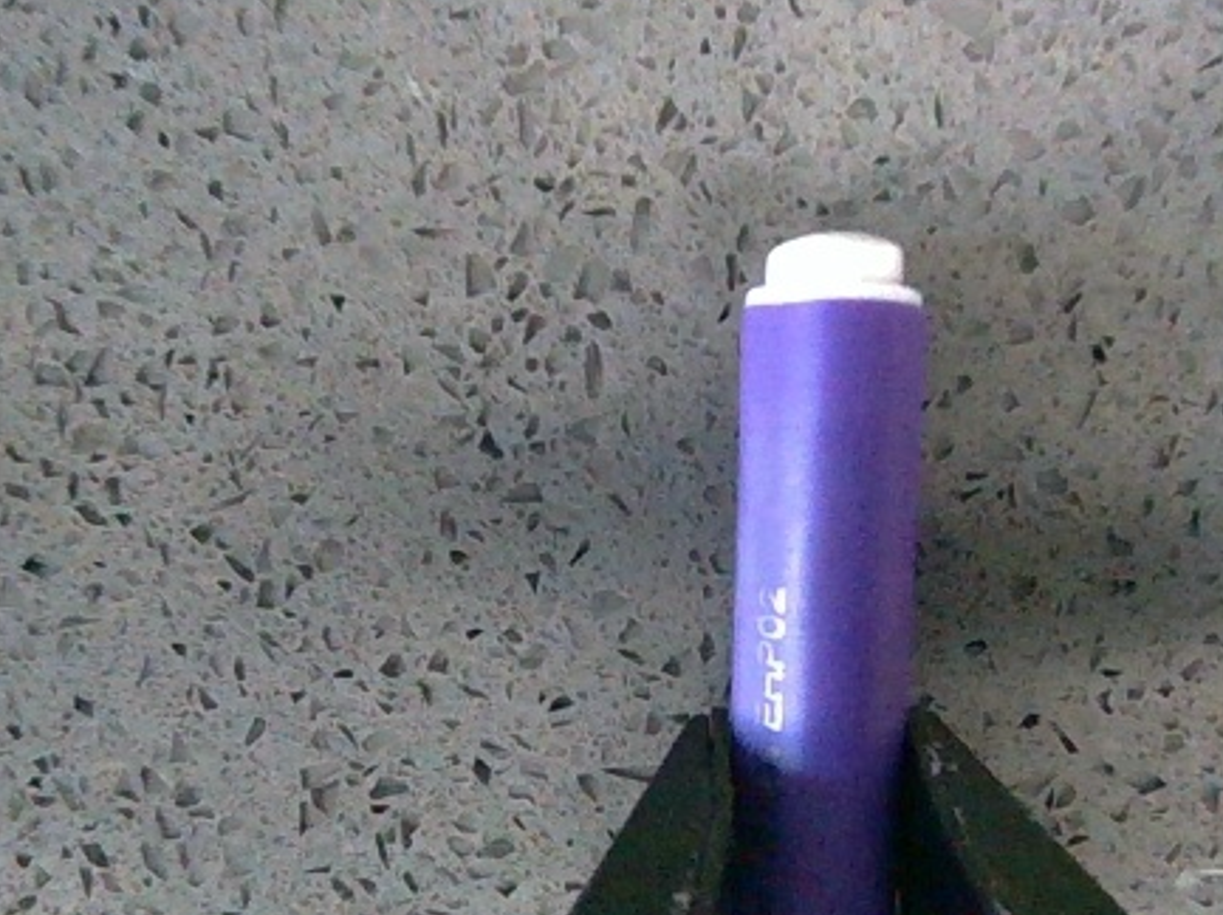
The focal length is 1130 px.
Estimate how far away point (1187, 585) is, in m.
0.105
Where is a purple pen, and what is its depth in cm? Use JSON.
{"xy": [837, 329], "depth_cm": 8.7}
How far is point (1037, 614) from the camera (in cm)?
10.6
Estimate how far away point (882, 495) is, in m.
0.089
